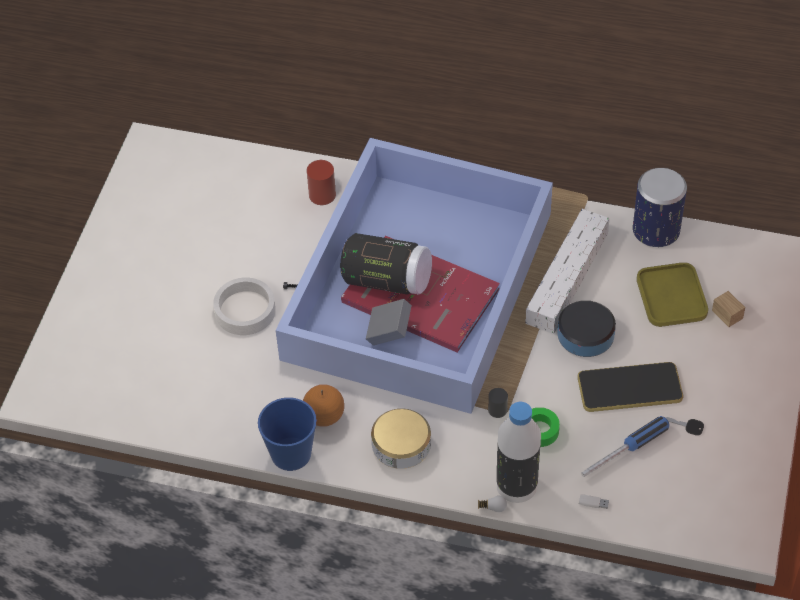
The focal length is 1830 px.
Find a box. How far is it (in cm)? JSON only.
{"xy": [567, 270], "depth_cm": 275.6}
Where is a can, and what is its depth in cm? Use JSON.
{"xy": [586, 328], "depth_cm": 269.2}
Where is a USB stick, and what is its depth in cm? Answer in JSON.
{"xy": [593, 501], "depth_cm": 254.3}
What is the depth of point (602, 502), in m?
2.543
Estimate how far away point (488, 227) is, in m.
2.857
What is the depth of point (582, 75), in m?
4.279
